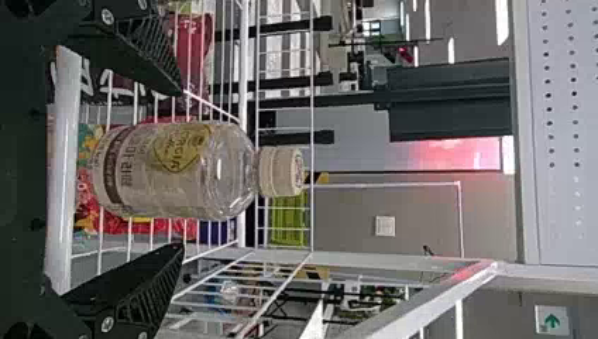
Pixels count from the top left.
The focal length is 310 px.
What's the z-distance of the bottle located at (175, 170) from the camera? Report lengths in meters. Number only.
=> 0.171
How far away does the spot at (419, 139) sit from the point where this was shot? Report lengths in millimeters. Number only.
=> 1383
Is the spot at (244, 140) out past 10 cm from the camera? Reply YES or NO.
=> YES.
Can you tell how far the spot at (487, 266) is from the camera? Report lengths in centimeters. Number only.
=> 32.5
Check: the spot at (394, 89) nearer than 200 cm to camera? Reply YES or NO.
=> YES.
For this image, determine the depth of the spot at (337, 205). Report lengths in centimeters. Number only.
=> 204.7
